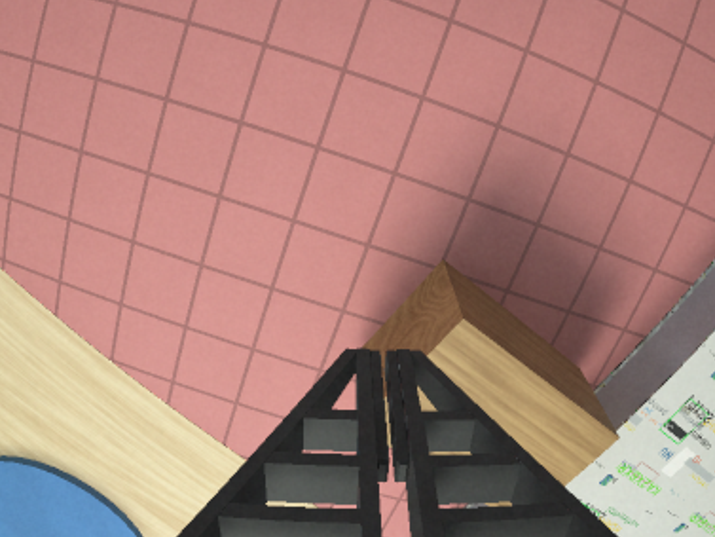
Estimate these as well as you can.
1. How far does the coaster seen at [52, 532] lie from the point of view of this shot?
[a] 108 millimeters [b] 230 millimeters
[b]
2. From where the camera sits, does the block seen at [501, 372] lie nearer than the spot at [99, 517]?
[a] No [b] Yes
[b]
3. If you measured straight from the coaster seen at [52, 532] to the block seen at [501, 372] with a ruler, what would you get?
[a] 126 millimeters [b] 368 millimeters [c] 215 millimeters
[c]
